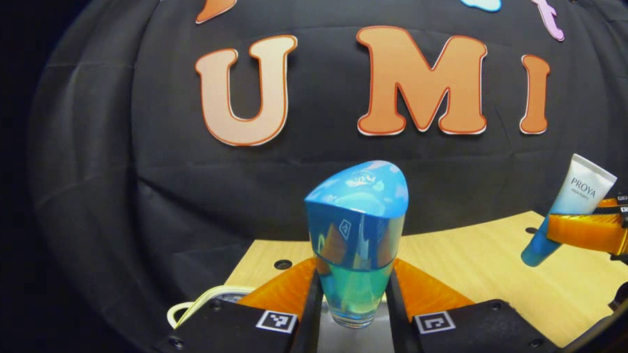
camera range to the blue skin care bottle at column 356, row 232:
7.7 centimeters.
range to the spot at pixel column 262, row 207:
70.6 centimeters.
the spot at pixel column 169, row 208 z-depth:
71.9 centimeters.
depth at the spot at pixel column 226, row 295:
43.1 centimeters.
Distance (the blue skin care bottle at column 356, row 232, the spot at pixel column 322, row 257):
3.0 centimeters.
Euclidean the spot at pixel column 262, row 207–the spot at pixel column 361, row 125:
42.3 centimeters.
